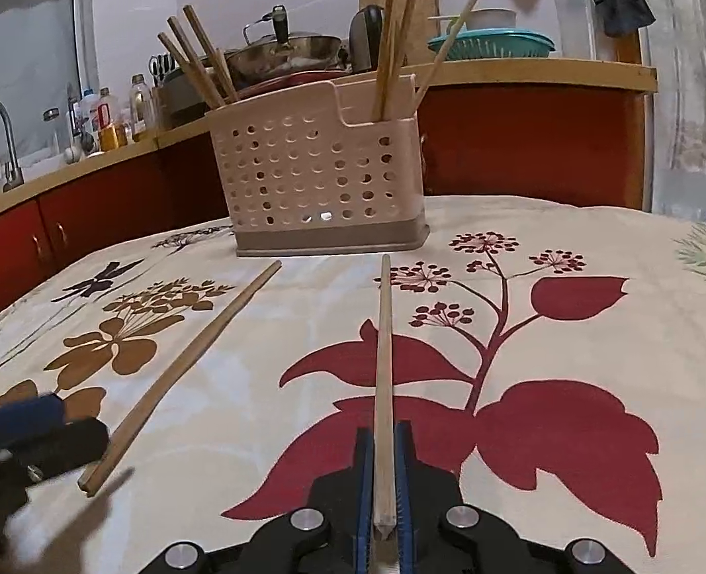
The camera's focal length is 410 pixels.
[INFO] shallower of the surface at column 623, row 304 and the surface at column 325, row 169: the surface at column 623, row 304
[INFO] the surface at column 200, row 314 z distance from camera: 0.28 metres
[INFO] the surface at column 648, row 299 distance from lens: 0.20 metres
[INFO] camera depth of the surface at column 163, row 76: 1.24 metres
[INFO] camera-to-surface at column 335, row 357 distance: 0.20 metres
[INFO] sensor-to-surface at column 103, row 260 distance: 0.54 metres
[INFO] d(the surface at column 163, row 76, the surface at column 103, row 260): 1.07 metres
